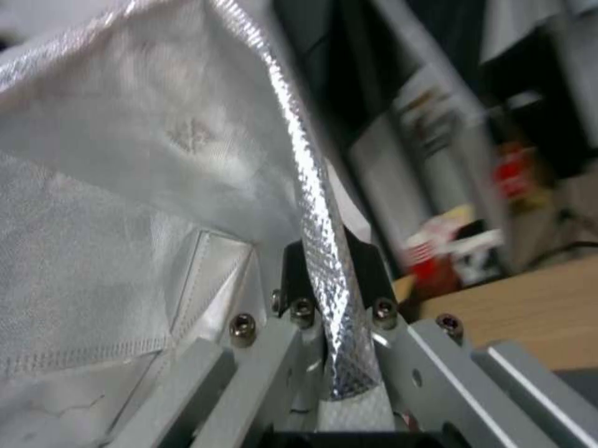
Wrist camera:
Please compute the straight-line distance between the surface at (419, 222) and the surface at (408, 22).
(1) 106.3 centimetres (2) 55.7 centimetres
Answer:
(2)
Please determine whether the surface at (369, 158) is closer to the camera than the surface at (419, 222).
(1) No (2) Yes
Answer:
(2)
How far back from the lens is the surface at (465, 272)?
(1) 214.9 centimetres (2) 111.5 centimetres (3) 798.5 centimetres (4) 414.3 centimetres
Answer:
(2)
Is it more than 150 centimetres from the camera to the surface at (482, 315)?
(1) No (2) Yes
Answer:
(1)
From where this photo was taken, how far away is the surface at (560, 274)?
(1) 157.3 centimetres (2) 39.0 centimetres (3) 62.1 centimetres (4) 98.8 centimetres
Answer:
(3)
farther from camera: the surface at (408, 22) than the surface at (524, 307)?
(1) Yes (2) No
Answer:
(1)
